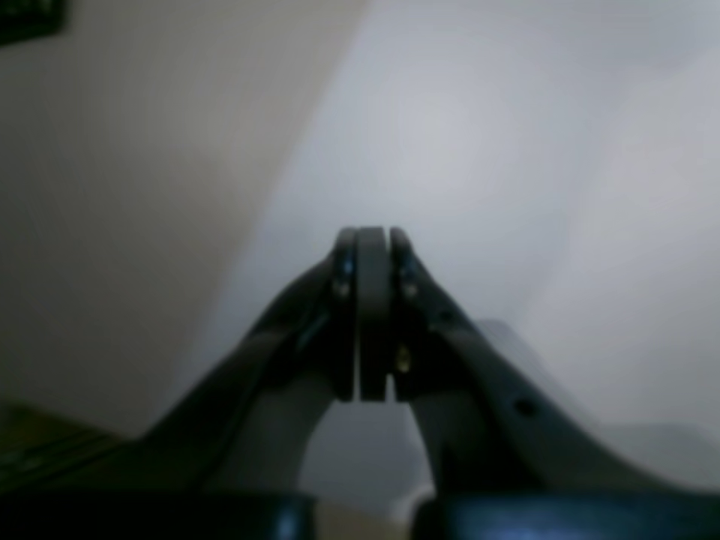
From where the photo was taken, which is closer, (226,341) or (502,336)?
(502,336)

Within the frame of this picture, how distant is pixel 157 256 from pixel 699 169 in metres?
0.298

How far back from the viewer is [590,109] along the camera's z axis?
0.177 m

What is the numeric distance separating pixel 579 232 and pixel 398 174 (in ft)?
0.298

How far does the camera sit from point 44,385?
0.319 m

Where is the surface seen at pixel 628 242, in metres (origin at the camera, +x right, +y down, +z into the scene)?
(0.115, -0.012, 0.171)

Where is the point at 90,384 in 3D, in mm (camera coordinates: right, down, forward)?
(-196, 84, 299)

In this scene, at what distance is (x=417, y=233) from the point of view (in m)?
0.209

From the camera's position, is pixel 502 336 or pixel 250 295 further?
pixel 250 295

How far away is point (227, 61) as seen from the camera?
0.838 ft

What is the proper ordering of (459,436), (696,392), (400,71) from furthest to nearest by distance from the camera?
(400,71), (696,392), (459,436)

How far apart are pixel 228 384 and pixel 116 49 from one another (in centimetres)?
32.2

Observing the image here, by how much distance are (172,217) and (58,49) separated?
0.581 feet

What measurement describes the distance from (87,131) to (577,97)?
32.3 cm

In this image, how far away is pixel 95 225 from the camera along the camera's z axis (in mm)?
299

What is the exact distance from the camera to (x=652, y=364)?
168 mm

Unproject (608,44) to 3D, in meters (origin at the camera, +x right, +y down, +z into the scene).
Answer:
(0.108, -0.098, 0.175)

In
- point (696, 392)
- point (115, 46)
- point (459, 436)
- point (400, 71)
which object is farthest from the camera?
point (115, 46)

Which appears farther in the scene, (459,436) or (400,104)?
(400,104)

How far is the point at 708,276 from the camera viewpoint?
0.160 m

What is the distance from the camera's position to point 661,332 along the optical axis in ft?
0.547

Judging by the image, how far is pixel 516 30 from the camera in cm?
19.0
